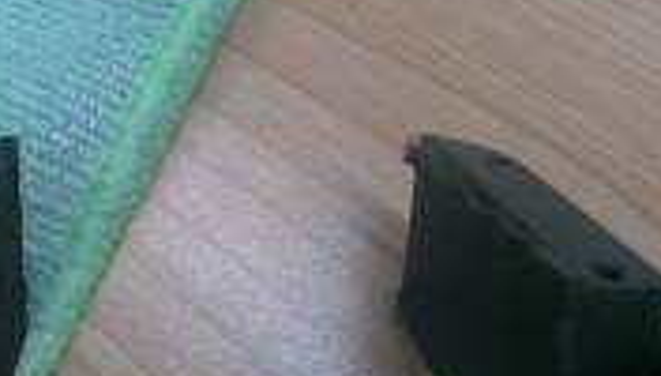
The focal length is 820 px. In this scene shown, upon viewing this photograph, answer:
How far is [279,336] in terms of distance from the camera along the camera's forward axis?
0.361ft

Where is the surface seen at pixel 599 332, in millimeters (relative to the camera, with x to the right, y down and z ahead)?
(21, 12, 73)

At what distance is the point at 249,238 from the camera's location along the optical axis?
0.114 metres

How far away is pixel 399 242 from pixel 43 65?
5.4 cm

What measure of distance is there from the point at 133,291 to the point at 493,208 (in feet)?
0.165

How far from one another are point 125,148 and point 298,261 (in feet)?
0.095

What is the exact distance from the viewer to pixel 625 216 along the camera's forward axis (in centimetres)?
12.5

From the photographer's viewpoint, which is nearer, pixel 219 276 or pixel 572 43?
pixel 219 276

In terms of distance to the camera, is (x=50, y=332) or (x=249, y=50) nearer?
(x=50, y=332)

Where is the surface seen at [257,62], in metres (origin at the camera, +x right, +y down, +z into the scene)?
(-0.011, -0.019, 0.125)

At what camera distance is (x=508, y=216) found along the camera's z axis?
0.081 m

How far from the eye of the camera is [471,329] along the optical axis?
8.6 centimetres

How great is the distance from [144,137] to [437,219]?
4.6cm

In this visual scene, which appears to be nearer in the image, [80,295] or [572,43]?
[80,295]

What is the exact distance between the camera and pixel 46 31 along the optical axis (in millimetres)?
107

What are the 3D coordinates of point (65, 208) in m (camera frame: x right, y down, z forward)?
(-0.036, 0.003, 0.109)

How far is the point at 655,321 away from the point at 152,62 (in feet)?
0.248

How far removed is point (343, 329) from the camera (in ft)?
0.367

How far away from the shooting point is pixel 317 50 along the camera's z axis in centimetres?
12.7

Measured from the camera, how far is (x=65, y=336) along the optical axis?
10.4 cm
